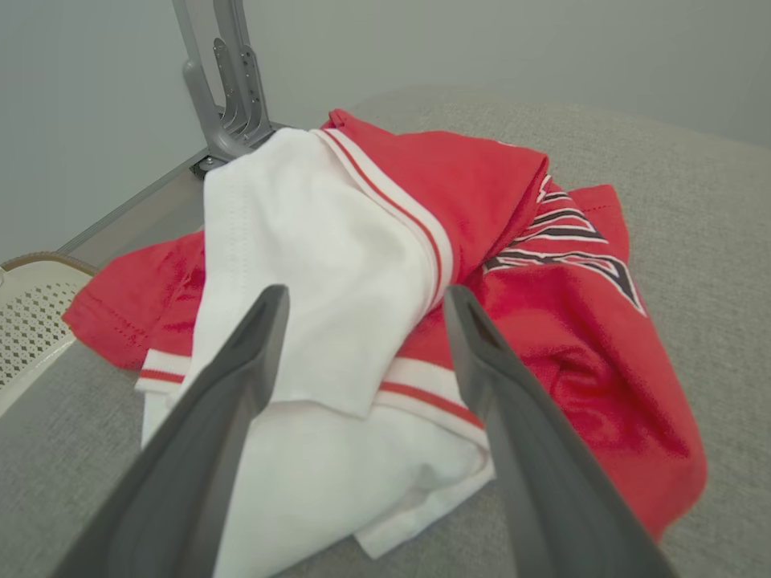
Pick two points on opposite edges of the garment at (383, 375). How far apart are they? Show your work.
Actual span ≈ 18.5 cm
Endpoints: (357, 120), (400, 542)
Span in the image = sqrt((400 - 357)^2 + (542 - 120)^2) = 424 px
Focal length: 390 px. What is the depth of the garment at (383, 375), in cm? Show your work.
Distance = focal length * actual span / span in the image = 390 * 18.5 / 424 = 17.0 cm
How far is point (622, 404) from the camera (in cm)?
11.5
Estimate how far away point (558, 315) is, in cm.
14.0
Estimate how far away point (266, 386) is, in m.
0.085
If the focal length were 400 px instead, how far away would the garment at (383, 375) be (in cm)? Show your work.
Distance = focal length * actual span / span in the image = 400 * 18.5 / 424 = 17.5 cm
